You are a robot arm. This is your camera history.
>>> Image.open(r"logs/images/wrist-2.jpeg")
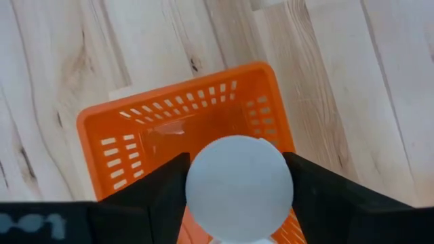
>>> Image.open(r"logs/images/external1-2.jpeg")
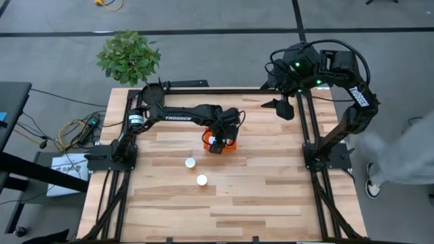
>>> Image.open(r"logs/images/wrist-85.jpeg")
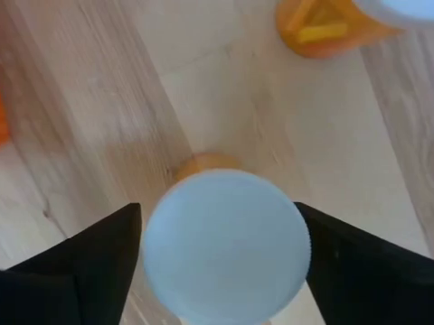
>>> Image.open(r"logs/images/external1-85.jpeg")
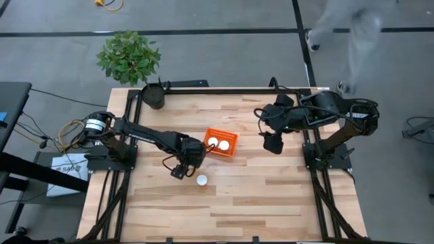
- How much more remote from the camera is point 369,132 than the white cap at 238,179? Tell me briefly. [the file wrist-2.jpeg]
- Something like 10.0 centimetres.
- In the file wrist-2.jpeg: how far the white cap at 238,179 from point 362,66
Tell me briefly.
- About 16.3 centimetres, straight-line.
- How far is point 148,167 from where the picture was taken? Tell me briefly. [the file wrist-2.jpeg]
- Looks like 17.6 centimetres.
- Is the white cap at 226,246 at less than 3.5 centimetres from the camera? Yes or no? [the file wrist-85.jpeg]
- No.
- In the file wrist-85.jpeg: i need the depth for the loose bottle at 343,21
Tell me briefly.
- 11.9 centimetres from the camera.
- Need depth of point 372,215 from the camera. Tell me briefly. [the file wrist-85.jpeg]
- 15.0 centimetres, roughly.
